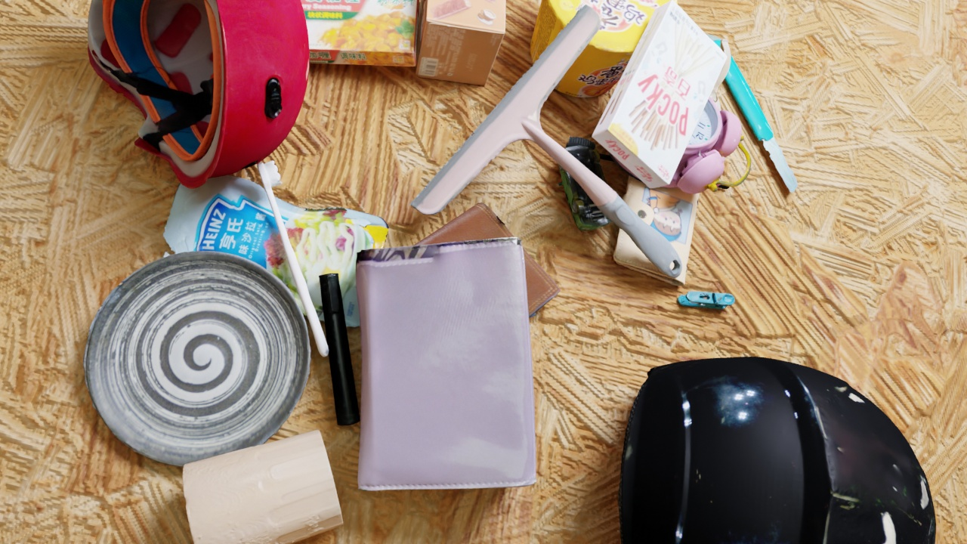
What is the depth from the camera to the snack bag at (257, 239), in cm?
62.3
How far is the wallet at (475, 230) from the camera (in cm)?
65.9
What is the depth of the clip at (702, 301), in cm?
70.7
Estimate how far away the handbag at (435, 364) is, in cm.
58.0
